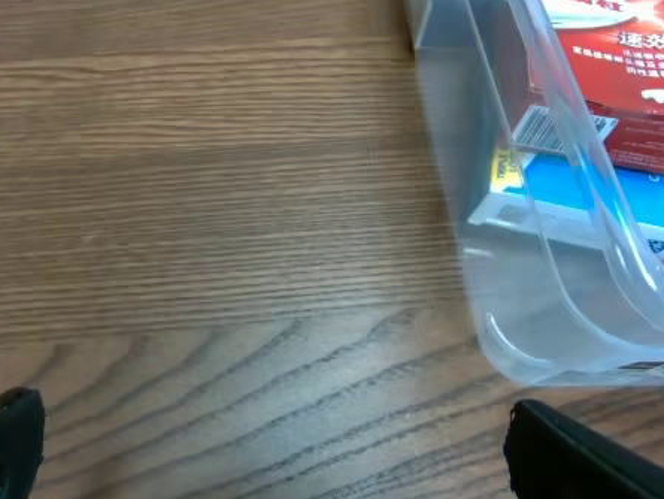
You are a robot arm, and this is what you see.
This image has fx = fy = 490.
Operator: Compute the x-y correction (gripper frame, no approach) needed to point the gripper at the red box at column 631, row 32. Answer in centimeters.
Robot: 14.0 cm to the right and 6.4 cm up
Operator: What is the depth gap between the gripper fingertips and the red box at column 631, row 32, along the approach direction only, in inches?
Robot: 5.3 in
